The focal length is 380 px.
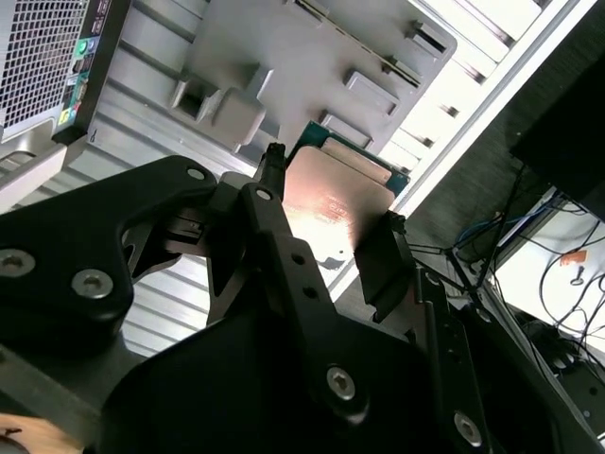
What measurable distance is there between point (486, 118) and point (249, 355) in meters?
0.413

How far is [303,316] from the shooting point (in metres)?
0.071

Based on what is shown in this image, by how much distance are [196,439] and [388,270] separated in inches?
3.70

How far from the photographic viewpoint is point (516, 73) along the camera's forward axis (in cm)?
37.4

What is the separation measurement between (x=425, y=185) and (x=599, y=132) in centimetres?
91.3

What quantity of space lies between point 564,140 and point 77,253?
1.354m

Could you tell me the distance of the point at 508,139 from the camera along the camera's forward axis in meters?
1.274

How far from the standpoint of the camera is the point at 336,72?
1.201 feet

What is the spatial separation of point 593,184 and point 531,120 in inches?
14.60

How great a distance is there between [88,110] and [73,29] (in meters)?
0.097

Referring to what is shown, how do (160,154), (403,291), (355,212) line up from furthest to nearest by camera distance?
(160,154) > (355,212) > (403,291)

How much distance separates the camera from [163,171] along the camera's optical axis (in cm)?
9.9

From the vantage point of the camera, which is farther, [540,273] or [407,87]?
[540,273]

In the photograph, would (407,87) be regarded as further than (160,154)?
No

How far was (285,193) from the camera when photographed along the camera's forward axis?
0.464 feet

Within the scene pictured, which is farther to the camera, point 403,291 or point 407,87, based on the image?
point 407,87

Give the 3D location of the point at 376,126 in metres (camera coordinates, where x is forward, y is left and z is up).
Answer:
(0.393, -0.079, 0.104)

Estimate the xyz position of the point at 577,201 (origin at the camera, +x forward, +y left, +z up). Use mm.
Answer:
(976, -727, 61)

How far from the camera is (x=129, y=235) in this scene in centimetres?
8.1

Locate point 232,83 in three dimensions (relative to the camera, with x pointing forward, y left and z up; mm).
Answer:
(372, 68, 141)

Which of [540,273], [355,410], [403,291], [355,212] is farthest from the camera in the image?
[540,273]

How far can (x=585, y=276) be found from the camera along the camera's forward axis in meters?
1.419

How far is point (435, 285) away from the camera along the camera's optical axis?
0.375 feet
